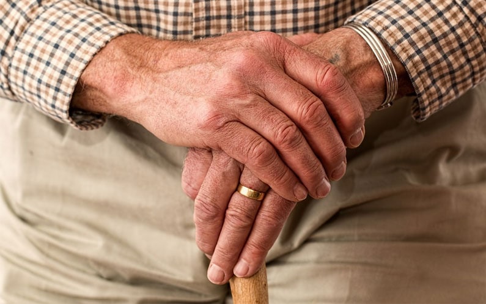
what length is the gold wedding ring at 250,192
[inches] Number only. 0.8
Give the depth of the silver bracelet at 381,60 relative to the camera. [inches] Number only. 28.4
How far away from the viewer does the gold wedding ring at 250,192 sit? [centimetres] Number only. 69.9
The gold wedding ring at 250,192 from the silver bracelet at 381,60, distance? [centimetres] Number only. 14.6
